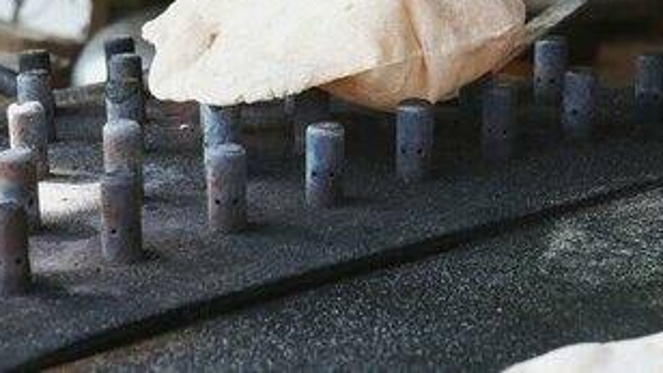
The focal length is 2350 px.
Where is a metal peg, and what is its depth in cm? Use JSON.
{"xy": [227, 188], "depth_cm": 87.8}
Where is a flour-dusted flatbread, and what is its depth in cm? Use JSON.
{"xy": [330, 33], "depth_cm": 95.7}
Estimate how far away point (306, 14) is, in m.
0.966
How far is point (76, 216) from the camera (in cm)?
89.5
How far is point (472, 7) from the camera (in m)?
0.993
